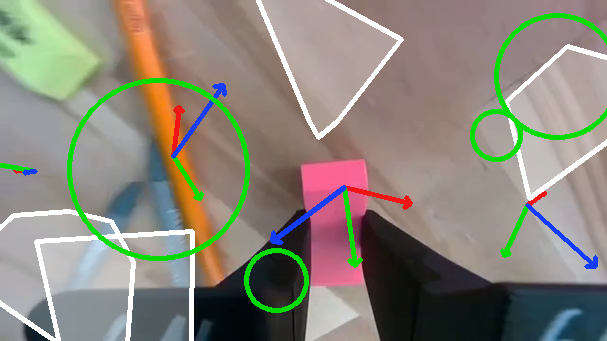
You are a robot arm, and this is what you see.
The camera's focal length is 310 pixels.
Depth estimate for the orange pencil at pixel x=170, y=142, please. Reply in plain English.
Estimated at 9.9 cm.
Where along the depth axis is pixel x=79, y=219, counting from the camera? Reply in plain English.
It's roughly 12.1 cm from the lens.
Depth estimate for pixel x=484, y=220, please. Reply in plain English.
Close to 12.4 cm.
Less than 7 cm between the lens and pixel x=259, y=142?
no
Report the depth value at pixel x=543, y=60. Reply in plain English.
Pixel x=543, y=60 sits about 9.5 cm away.
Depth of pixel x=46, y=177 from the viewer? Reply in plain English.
Its depth is about 11.2 cm.
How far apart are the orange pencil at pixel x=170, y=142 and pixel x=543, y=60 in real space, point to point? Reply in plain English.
The distance is about 12.1 cm.
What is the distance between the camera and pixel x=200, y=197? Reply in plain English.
It's roughly 11.7 cm from the lens.
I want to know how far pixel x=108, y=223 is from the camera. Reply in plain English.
I'd estimate 12.0 cm.
